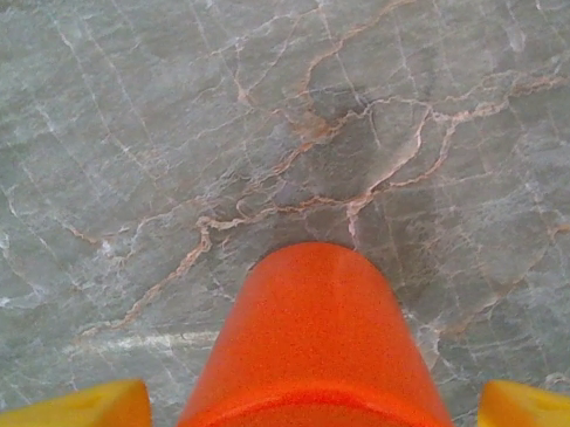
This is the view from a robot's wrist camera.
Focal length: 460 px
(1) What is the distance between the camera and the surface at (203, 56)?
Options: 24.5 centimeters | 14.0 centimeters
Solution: 14.0 centimeters
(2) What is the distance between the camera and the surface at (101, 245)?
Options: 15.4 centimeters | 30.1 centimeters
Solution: 15.4 centimeters
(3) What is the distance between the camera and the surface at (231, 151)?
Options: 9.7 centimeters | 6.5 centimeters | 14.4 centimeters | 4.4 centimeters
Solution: 14.4 centimeters
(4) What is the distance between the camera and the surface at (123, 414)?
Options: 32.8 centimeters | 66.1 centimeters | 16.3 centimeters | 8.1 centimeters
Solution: 8.1 centimeters
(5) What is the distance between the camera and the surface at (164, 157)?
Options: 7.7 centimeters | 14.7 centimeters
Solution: 14.7 centimeters
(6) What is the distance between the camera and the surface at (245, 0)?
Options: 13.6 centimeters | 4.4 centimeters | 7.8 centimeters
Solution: 13.6 centimeters
